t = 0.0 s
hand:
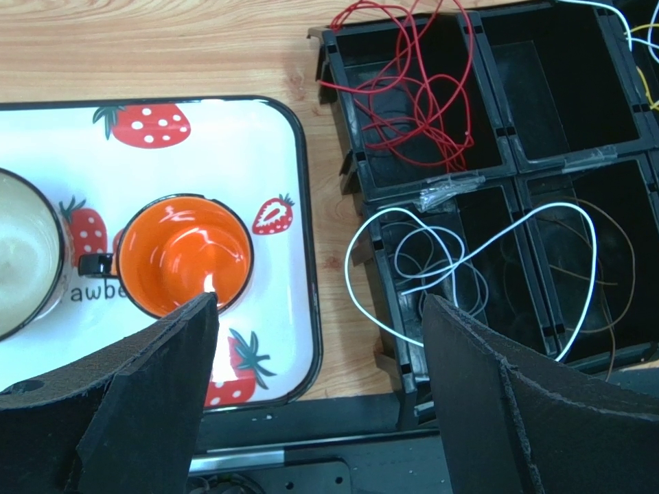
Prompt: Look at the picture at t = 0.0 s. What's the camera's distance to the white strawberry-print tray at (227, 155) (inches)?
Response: 15.6 inches

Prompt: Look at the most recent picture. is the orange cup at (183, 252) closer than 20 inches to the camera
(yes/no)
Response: yes

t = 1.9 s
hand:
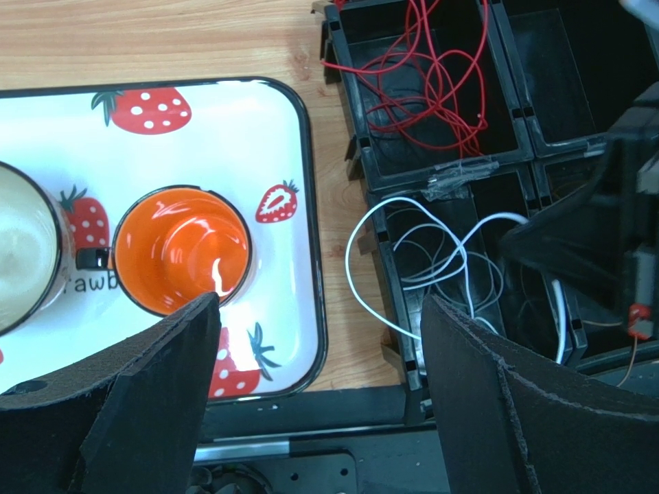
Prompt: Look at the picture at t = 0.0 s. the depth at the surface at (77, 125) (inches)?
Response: 15.0 inches

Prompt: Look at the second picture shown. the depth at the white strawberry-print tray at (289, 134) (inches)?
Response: 15.1 inches

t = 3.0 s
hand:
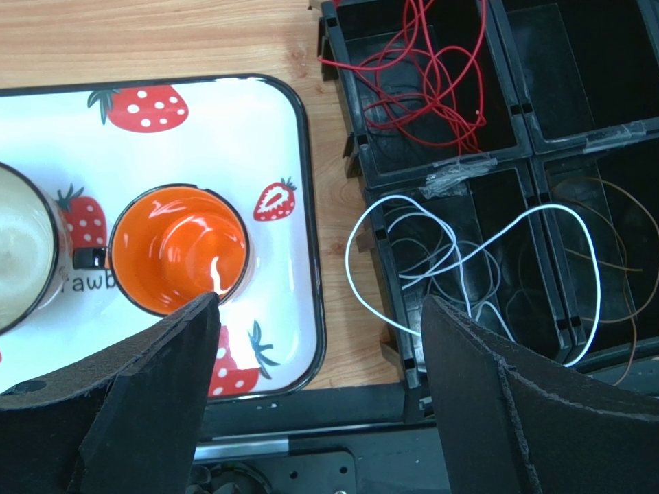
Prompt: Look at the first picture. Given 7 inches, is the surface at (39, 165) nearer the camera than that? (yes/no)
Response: no

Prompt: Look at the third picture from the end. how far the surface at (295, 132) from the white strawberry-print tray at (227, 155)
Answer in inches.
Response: 2.5 inches

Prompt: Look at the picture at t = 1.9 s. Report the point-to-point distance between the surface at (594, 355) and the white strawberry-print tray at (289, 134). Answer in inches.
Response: 12.1 inches

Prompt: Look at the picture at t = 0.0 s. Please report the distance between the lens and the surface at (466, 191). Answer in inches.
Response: 13.2 inches

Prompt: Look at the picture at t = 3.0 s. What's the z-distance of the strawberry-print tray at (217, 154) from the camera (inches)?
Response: 14.9 inches

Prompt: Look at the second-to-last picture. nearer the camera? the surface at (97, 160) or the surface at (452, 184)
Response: the surface at (452, 184)

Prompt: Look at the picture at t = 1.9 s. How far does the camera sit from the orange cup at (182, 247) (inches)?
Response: 14.1 inches

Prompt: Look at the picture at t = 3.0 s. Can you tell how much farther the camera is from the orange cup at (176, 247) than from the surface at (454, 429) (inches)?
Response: 9.7 inches

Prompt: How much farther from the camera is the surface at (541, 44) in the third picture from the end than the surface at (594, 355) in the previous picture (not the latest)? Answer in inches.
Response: 3.1 inches

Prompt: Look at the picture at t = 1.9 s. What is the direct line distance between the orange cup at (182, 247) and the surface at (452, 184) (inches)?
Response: 8.4 inches

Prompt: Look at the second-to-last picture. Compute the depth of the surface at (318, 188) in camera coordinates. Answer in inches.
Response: 15.2 inches

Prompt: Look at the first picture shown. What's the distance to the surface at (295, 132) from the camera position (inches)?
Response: 15.7 inches

